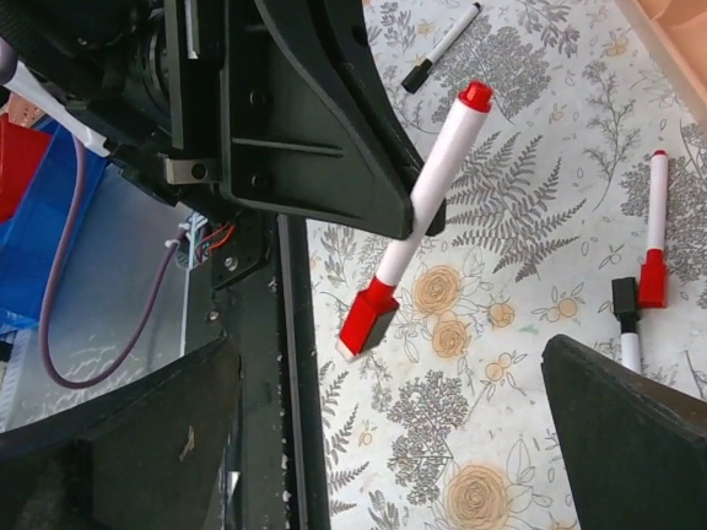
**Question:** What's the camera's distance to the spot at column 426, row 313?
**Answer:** It's about 0.383 m away.

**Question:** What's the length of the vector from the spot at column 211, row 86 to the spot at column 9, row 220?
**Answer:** Approximately 0.769 m.

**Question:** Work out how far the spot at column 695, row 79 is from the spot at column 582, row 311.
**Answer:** It's about 0.147 m.

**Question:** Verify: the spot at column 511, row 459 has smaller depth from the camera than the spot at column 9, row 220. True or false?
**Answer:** True.

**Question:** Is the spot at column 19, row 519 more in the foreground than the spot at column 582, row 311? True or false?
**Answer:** True.

